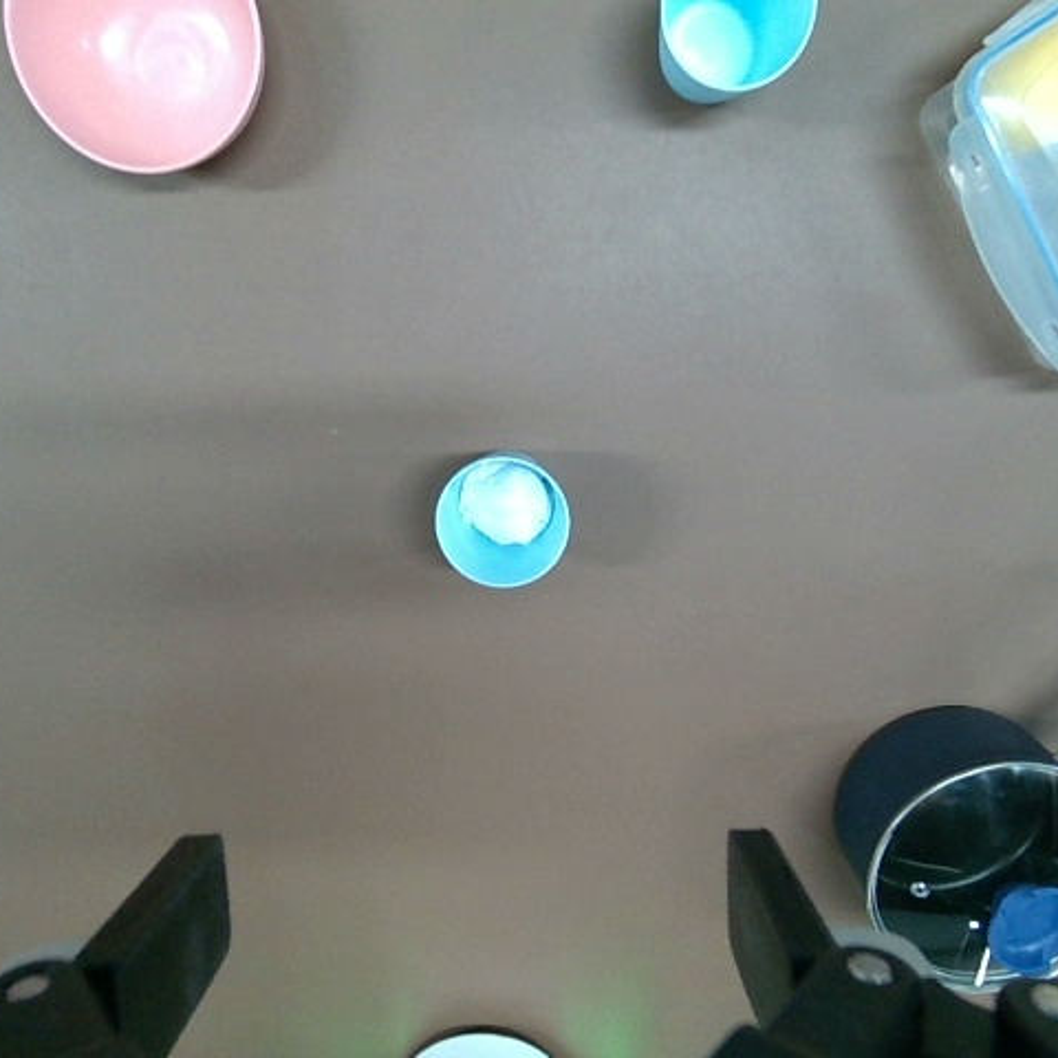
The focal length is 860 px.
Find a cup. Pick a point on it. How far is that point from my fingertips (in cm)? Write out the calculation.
Where the fingertips would meet: at (480, 843), depth ≈ 16.4 cm
Cup: at (724, 49), depth ≈ 48.8 cm
Ahead = object depth - fingertip depth = 48.8 - 16.4 = 32.4 cm
Right of the fingertips ≈ 11.9 cm
Down from the fingertips ≈ -33.8 cm
Distance = √(ahead² + right² + down²) = √(32.4² + 11.9² + (-33.8)²) = 48.3 cm
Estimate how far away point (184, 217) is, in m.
0.520
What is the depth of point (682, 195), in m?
0.513
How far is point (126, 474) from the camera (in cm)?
56.4
